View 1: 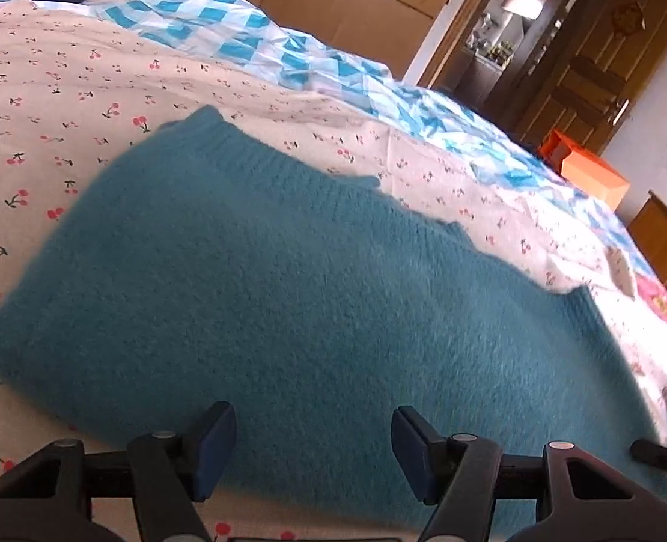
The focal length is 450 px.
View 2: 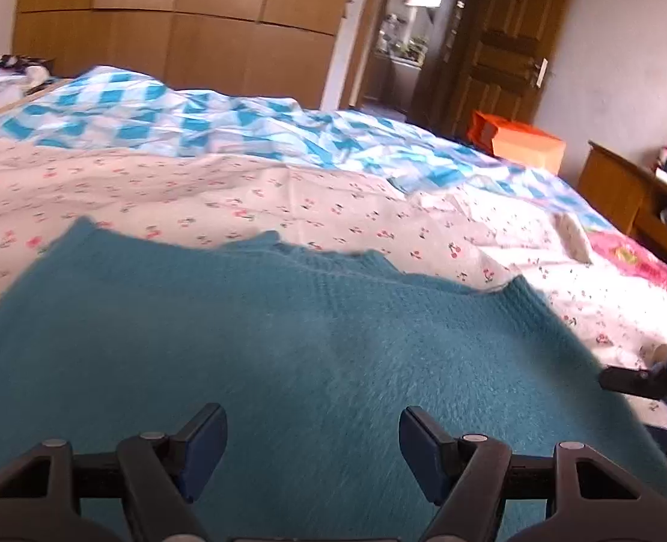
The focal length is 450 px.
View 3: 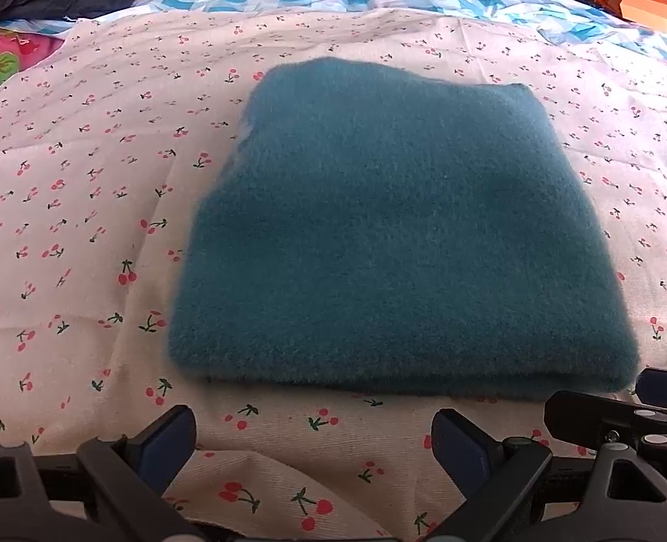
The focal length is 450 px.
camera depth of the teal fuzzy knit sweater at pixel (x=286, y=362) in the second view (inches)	9.2
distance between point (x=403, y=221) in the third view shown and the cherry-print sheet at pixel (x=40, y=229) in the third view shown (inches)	9.7
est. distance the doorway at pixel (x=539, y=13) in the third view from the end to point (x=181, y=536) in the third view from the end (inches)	190.7
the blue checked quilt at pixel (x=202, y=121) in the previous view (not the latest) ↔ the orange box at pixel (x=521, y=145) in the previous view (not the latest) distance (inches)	34.6
